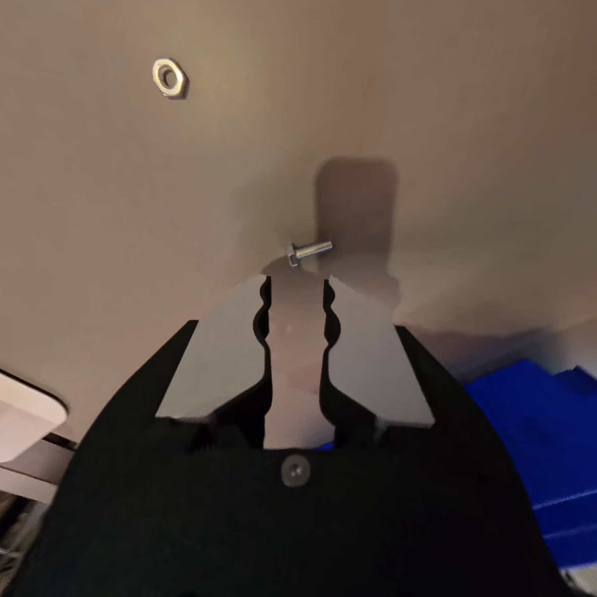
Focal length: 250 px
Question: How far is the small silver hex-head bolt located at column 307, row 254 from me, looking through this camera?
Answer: 16.8 cm

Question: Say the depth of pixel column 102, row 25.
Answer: 11.2 cm

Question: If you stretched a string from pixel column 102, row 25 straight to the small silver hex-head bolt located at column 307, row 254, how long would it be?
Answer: 14.4 cm

